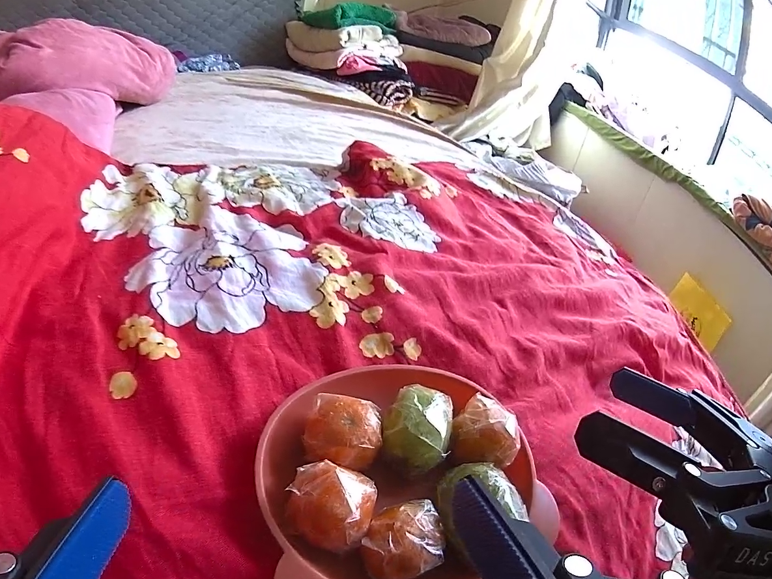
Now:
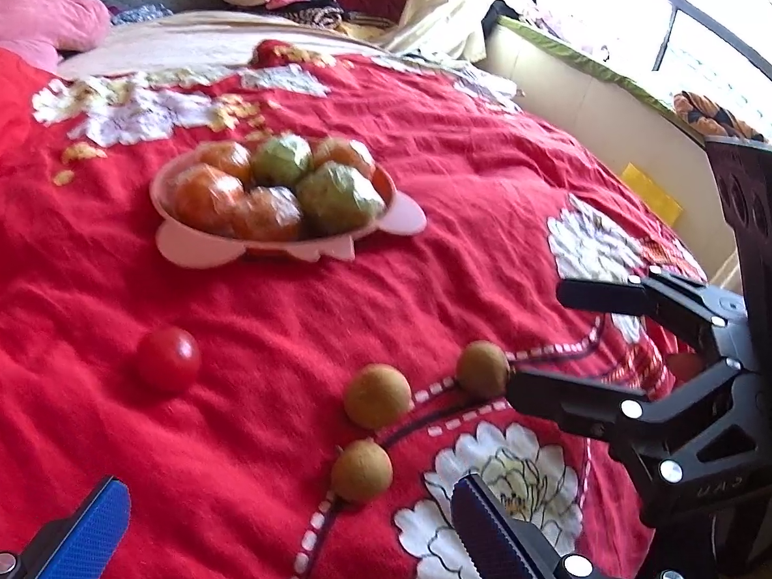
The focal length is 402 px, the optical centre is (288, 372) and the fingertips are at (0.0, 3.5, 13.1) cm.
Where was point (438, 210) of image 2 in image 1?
[569, 499]
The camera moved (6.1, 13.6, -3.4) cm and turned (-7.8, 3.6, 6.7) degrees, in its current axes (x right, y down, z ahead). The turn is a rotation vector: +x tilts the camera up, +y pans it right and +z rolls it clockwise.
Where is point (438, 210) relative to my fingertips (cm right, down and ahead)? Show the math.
Same point in image 1: (569, 499)
Lens distortion: too large to triangulate
Depth ≈ 23.7 cm
Right of the camera ≈ 9.9 cm
Down from the camera ≈ -10.7 cm
From the fingertips = (right, down, depth) - fingertips = (9.9, -10.7, 23.7) - (0.0, 3.5, 13.1) = (9.9, -14.2, 10.6) cm
Would the fingertips close on that exact spot? no
